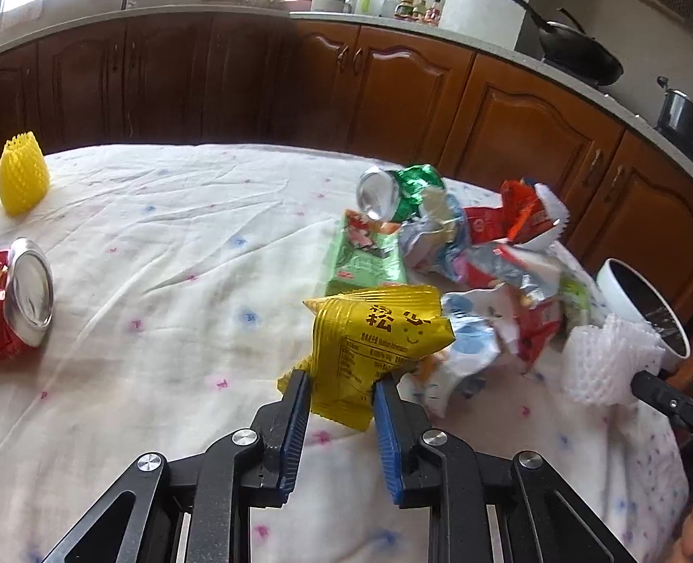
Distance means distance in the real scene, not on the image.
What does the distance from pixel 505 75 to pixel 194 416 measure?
91.7 cm

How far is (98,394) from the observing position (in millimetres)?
114

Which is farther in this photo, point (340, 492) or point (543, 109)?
point (543, 109)

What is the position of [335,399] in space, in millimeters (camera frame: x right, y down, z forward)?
(-4, 44, 115)

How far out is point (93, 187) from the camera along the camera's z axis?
0.773 feet

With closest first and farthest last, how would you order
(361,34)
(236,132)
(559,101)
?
(559,101) < (361,34) < (236,132)

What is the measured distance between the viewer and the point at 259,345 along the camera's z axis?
0.528 feet

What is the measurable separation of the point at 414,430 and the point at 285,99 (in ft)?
4.710

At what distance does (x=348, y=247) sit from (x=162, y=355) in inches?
4.83

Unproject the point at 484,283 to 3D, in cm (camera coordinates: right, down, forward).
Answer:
(7.9, 0.1, 17.2)

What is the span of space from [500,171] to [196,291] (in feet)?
2.716

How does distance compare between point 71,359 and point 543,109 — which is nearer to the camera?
point 71,359

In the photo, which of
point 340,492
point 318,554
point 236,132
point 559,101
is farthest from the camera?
point 236,132

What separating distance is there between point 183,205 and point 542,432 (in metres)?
0.311

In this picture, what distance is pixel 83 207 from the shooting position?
8.29 inches

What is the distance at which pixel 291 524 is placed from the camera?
0.099m

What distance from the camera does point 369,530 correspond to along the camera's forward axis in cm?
10.2

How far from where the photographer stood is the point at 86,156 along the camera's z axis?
0.920 ft

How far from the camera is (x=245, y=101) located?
1.181m

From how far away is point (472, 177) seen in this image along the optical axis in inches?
32.53

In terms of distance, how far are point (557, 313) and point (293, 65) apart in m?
1.364

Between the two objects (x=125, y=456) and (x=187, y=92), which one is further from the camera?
(x=187, y=92)

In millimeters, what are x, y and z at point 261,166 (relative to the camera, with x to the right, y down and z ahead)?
(-90, -124, 319)
